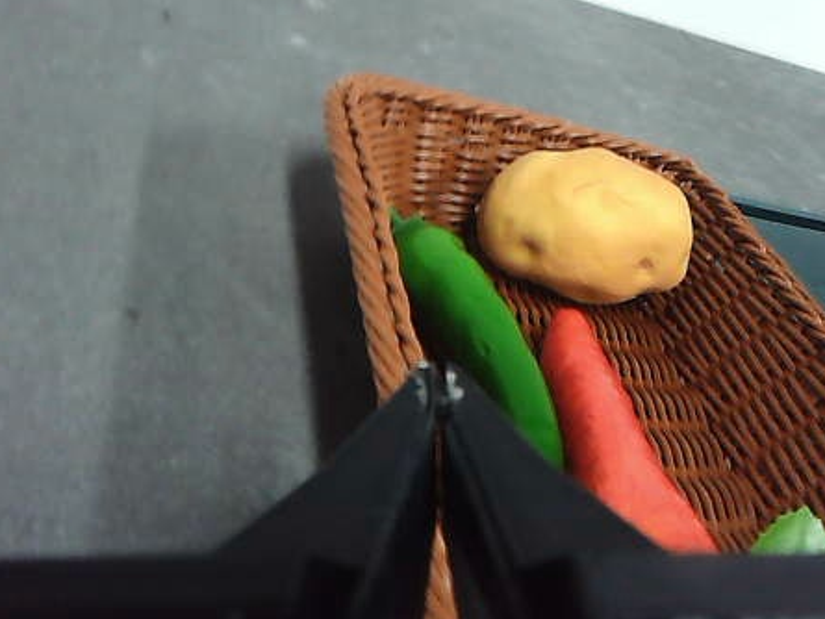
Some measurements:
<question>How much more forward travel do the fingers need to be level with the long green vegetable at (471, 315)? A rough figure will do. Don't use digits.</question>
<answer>One hundred fifty-three millimetres</answer>
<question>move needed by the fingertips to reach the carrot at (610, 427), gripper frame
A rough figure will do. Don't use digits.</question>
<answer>Fifty-three millimetres right / eighty-two millimetres down / one hundred twenty-one millimetres forward</answer>
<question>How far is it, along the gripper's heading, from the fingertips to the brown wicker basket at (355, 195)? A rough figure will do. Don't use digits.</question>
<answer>One hundred sixty millimetres</answer>
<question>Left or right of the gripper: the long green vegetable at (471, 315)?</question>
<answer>Right</answer>
